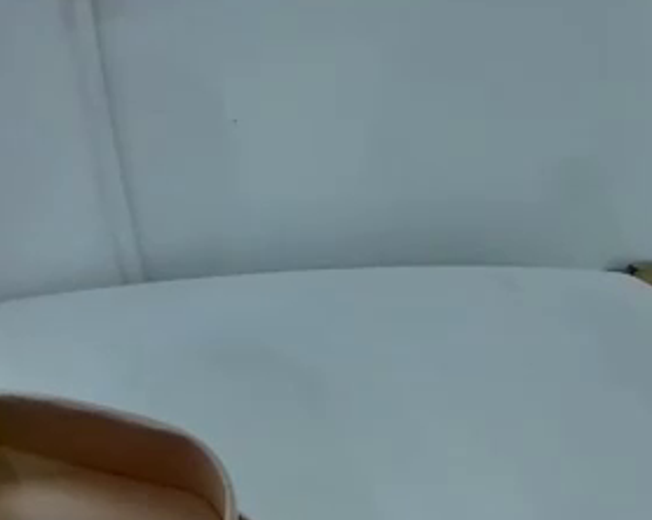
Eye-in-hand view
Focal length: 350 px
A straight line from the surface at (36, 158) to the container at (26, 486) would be 0.50 metres long.
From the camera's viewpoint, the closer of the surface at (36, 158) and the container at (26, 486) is the container at (26, 486).
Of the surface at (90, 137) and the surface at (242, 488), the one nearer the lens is the surface at (242, 488).
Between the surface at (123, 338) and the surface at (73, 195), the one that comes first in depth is the surface at (123, 338).
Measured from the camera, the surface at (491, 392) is 0.30 metres away.
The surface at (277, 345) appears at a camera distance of 0.35 metres.
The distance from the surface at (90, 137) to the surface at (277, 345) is 0.40 metres.
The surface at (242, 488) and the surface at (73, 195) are 0.48 metres apart.
